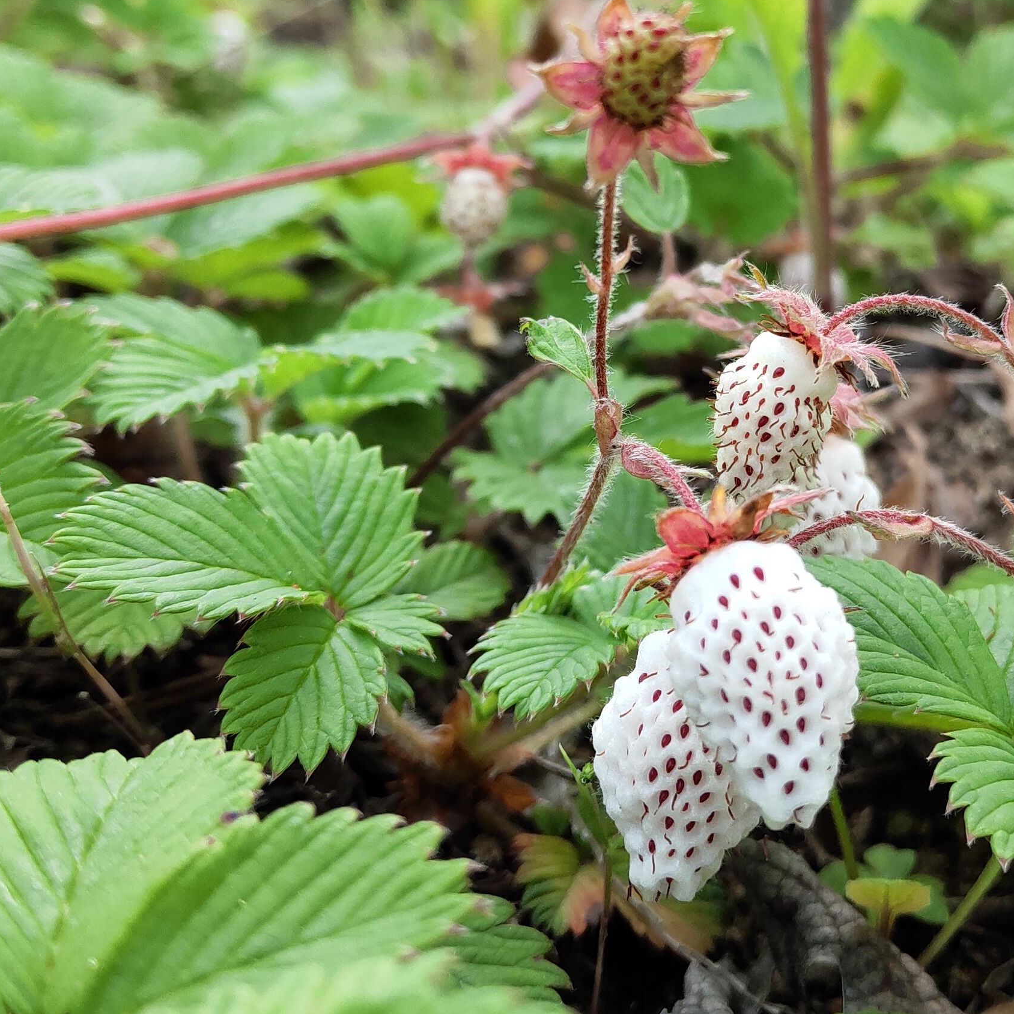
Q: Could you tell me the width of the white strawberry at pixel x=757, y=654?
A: 1.1 cm.
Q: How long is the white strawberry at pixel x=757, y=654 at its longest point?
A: 1.9 cm.
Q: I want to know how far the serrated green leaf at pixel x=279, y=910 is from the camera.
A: 9.1 cm.
